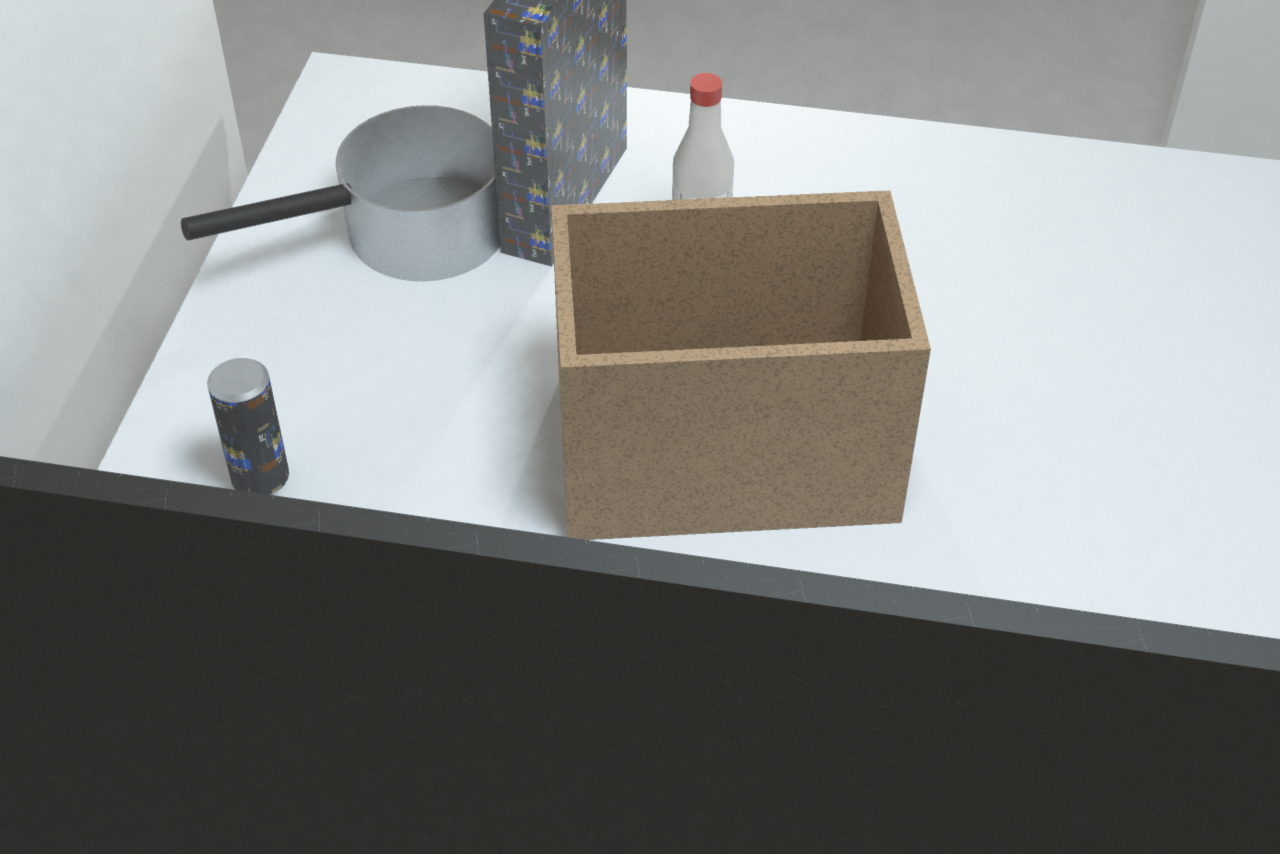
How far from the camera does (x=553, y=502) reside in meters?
1.65

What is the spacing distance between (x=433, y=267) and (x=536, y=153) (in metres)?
0.17

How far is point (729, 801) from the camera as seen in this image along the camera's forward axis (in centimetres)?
107.1

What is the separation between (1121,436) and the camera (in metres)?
1.70

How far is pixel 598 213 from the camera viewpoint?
62.38 inches

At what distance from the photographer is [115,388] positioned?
1976 mm

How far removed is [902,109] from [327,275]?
5.839 feet

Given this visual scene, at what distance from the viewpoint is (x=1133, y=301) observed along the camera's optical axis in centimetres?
183.0

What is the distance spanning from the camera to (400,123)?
1.90 m

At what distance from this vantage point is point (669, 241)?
5.296 ft

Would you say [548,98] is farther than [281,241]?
No

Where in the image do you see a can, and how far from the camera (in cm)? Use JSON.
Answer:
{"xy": [248, 425], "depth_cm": 157.7}

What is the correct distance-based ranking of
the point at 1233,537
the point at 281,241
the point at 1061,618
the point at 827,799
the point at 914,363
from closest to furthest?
the point at 1061,618, the point at 827,799, the point at 914,363, the point at 1233,537, the point at 281,241

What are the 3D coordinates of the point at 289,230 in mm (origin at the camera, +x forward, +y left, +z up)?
(1901, 367, 206)

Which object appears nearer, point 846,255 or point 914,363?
point 914,363

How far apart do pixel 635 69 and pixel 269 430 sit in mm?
2011

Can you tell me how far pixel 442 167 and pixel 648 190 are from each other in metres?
0.22

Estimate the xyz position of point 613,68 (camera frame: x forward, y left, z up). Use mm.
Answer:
(1874, 27, 370)
